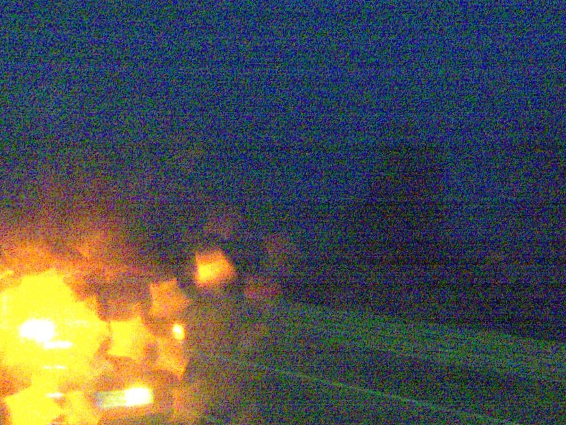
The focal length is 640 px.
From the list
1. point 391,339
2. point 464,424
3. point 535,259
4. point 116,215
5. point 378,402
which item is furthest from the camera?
point 116,215

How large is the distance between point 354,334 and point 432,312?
9103mm

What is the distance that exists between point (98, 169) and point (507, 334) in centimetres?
2634

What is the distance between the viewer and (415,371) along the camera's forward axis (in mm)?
12946

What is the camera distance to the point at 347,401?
346 inches

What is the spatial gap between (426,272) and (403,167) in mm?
4468

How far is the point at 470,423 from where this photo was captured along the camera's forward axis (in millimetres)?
8462

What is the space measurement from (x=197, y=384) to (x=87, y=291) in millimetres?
1142

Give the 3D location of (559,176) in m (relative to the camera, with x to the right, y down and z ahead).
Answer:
(11.39, -1.45, 25.88)

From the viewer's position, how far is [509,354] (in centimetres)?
1175

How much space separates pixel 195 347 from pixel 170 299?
36 cm

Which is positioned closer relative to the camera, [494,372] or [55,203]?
[494,372]

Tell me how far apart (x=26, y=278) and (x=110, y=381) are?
4.17ft

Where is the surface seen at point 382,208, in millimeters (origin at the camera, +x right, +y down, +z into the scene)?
(4245, -166, 27221)

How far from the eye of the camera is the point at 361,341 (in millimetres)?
13773

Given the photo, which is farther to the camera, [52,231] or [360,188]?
[52,231]

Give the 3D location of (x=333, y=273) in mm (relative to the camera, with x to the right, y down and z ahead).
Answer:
(2219, 2525, 27662)

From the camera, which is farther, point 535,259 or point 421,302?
point 535,259

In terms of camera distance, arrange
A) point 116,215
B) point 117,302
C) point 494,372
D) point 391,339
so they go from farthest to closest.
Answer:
point 116,215 > point 391,339 > point 494,372 > point 117,302

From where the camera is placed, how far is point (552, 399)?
11034 mm

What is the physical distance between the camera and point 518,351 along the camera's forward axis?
11.6 meters

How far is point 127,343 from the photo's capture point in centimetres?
381

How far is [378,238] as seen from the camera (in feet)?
87.6
